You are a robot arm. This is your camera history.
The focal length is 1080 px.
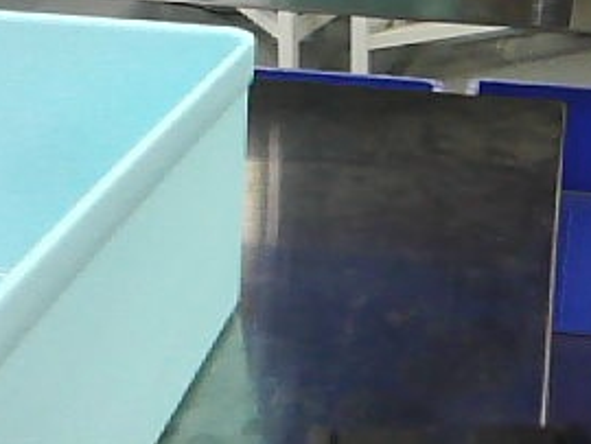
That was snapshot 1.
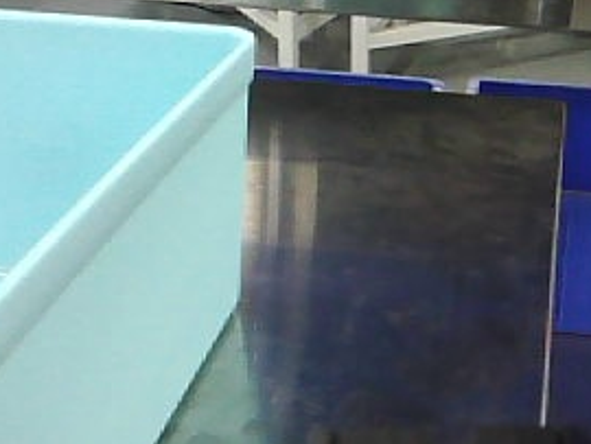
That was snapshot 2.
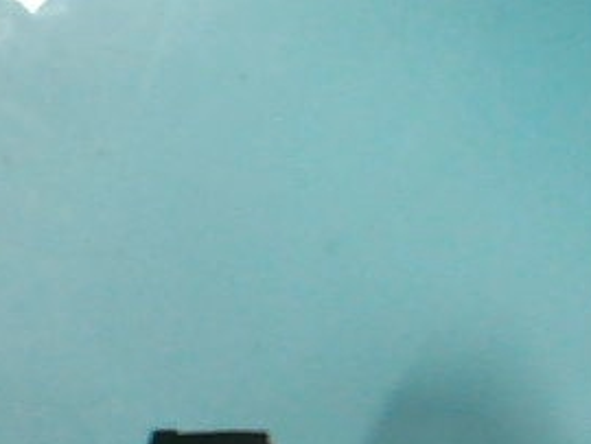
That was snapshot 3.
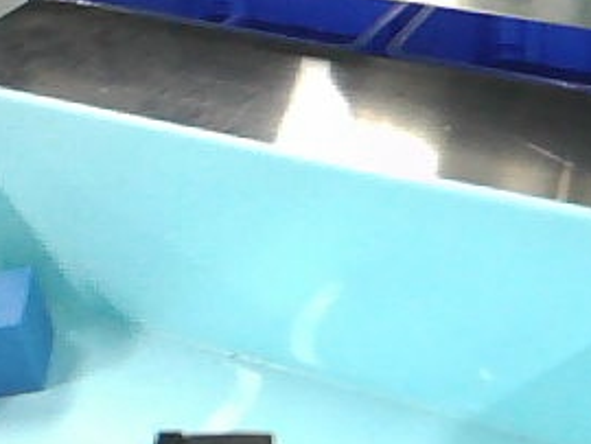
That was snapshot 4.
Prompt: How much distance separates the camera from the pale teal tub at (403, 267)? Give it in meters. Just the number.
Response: 0.373

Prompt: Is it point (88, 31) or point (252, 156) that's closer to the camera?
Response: point (252, 156)

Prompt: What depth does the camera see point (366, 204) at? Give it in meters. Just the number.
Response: 0.367

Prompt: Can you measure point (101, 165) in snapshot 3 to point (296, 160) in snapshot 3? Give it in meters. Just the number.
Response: 0.030

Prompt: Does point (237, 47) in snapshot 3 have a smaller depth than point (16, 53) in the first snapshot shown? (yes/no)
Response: yes

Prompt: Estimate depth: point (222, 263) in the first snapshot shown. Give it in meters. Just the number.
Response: 0.385

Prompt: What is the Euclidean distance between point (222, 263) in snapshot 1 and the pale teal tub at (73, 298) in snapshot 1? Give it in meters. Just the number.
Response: 0.125

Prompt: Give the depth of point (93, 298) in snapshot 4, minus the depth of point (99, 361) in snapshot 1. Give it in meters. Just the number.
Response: 0.180

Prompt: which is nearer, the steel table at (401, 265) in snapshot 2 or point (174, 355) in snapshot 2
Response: point (174, 355) in snapshot 2

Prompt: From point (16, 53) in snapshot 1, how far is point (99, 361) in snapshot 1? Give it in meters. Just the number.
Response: 0.160

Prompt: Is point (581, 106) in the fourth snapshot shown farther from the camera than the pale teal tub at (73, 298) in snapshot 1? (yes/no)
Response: yes

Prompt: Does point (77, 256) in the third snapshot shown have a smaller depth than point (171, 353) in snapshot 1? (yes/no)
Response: yes

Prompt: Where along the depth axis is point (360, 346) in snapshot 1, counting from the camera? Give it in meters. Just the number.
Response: 0.392

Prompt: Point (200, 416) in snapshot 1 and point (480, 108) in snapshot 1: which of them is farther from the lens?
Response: point (480, 108) in snapshot 1

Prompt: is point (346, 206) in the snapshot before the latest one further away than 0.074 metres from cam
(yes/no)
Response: yes

